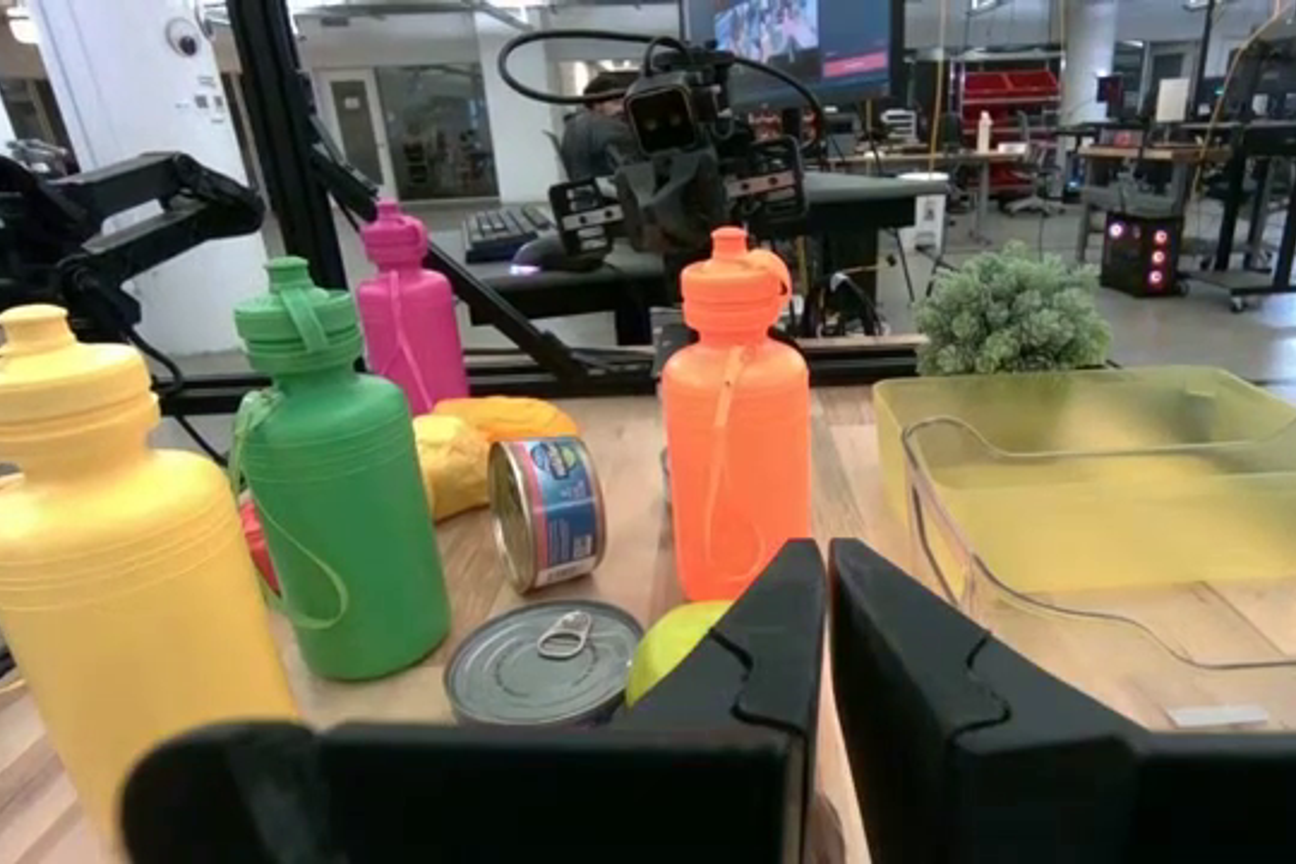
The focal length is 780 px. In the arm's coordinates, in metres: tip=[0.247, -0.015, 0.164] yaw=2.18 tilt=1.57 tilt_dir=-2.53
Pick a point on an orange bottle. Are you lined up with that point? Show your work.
Orange bottle: at (735, 380)
Where the gripper would land if it went straight down: below the picture
Gap right in the picture ≈ -0.019 m
Gap up in the picture ≈ 0.234 m
Picture right, in the arm's axes = (cos(yaw), sin(yaw)) = (cos(2.18), sin(2.18)) = (-0.572, 0.820)
Picture up, in the arm's axes = (-sin(yaw), cos(yaw)) = (-0.820, -0.572)
Move = gap right * picture right + gap up * picture up = -0.019 * (-0.572, 0.820) + 0.234 * (-0.820, -0.572) = (-0.181, -0.149) m
Goal = tip + move = (0.247, -0.015) + (-0.181, -0.149) = (0.066, -0.164) m
Length of the move = sqrt((-0.181)^2 + (-0.149)^2) = 0.234 m
Lined up (within 0.02 m)? 0.234 >= 0.02, so no
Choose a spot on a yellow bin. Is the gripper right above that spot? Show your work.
Yellow bin: at (1119, 478)
Where the gripper would land if it went straight down: below the picture
Gap right in the picture ≈ 0.175 m
Gap up in the picture ≈ 0.270 m
Picture right, in the arm's axes = (cos(yaw), sin(yaw)) = (cos(2.18), sin(2.18)) = (-0.572, 0.820)
Picture up, in the arm's axes = (-sin(yaw), cos(yaw)) = (-0.820, -0.572)
Move = gap right * picture right + gap up * picture up = 0.175 * (-0.572, 0.820) + 0.270 * (-0.820, -0.572) = (-0.322, -0.011) m
Goal = tip + move = (0.247, -0.015) + (-0.322, -0.011) = (-0.075, -0.026) m
Length of the move = sqrt((-0.322)^2 + (-0.011)^2) = 0.322 m
Lined up (within 0.02 m)? 0.322 >= 0.02, so no
